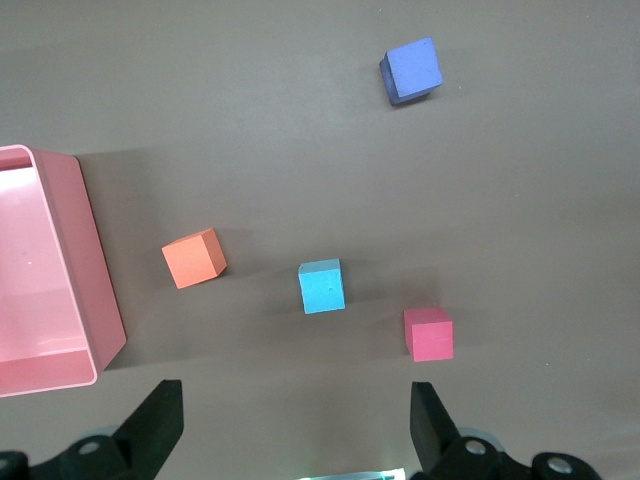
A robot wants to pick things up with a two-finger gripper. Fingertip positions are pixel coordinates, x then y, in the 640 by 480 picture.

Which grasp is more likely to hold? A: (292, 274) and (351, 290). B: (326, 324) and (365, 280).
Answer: A

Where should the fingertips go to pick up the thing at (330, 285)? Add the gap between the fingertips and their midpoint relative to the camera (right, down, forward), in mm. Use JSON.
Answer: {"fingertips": [[296, 288], [348, 280]], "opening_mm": 77, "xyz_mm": [-1, 59, 569]}

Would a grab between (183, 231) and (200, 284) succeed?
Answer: Yes

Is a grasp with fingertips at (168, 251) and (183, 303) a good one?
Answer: No

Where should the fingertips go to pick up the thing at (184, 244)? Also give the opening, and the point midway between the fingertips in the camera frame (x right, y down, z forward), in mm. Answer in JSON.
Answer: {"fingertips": [[180, 231], [207, 283]], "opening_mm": 86, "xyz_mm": [-187, 20, 561]}

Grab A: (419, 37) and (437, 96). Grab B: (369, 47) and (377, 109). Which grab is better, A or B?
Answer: A

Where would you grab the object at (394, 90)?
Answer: [[408, 41], [414, 103]]

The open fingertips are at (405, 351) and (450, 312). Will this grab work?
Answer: Yes

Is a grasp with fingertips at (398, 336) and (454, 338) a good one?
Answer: Yes

